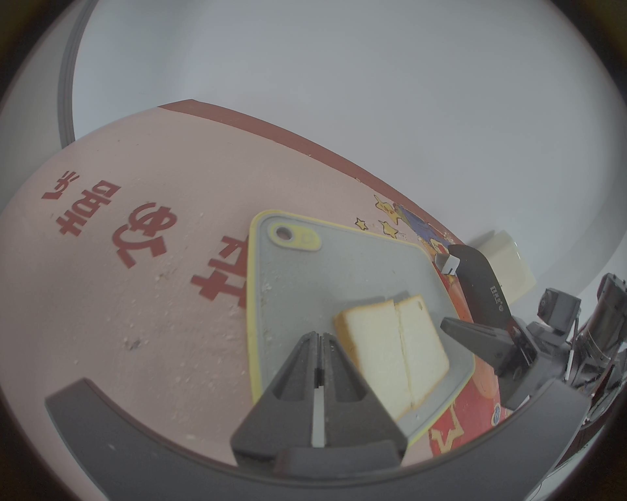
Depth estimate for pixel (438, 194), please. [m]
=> 0.411 meters.
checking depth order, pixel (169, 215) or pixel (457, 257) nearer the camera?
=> Pixel (169, 215).
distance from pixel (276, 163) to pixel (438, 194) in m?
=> 0.459 meters.
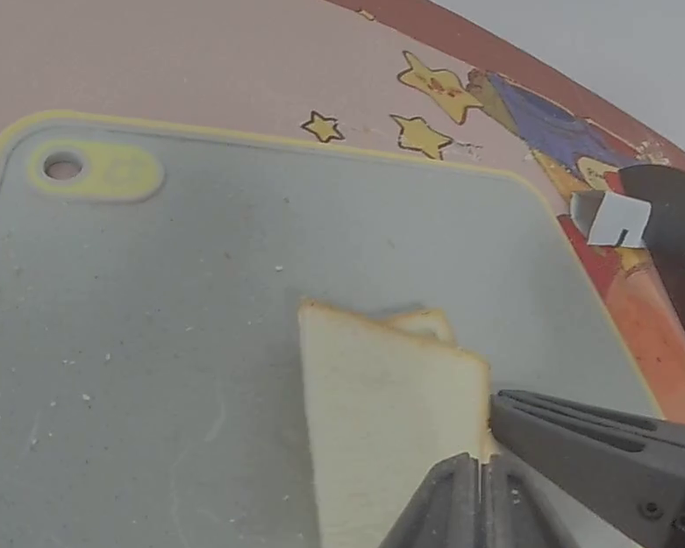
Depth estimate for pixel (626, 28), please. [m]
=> 0.373 meters.
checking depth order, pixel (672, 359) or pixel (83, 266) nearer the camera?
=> Pixel (83, 266).
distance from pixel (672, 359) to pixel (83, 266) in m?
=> 0.275 meters.
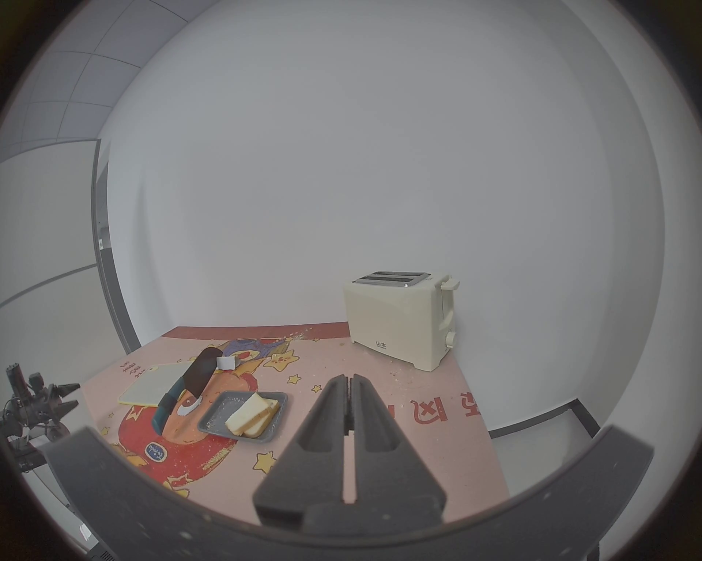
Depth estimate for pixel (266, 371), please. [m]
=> 0.398 meters.
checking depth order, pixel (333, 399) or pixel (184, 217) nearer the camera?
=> Pixel (333, 399).
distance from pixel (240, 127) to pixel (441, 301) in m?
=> 0.821 meters.
